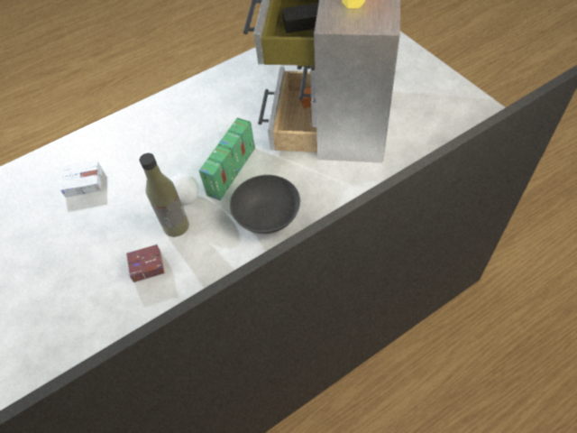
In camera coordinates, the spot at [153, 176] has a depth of 1.006 m.
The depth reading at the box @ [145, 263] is 1.090 m.
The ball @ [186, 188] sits 1.153 m from the camera.
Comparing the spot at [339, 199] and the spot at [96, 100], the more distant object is the spot at [96, 100].
